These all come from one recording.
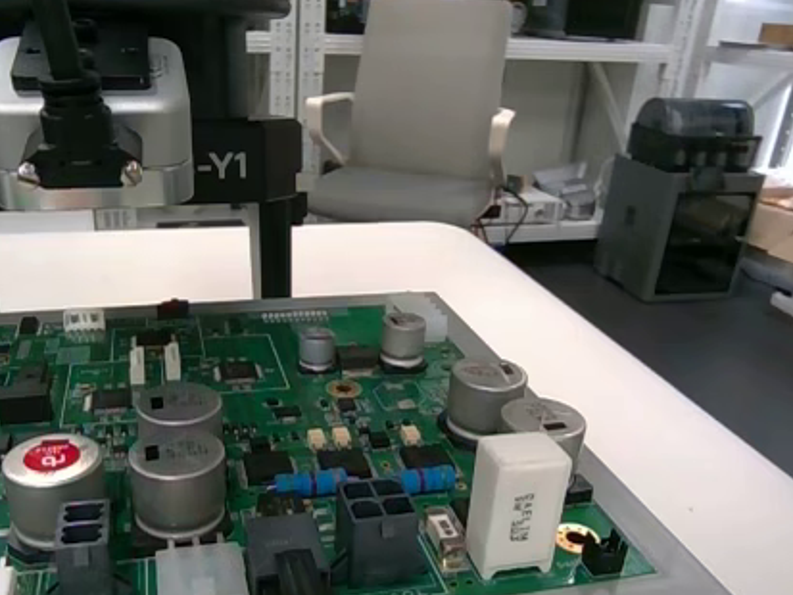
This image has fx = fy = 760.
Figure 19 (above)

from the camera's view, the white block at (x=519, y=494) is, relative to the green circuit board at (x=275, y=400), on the right.
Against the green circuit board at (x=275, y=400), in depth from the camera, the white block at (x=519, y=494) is closer.
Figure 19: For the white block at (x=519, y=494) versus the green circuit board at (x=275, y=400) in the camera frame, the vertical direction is down.
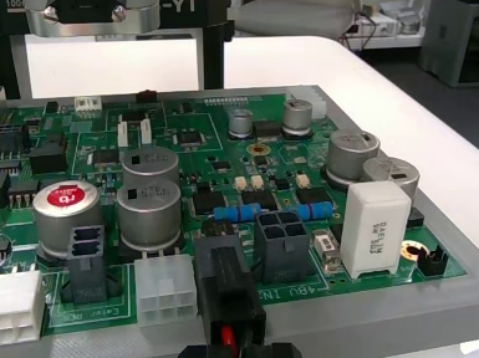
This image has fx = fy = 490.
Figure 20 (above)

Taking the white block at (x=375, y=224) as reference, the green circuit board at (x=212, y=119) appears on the left side in the photo.
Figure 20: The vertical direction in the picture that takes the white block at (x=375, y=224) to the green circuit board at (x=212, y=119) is up.
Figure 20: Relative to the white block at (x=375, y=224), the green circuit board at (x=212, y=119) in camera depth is farther.
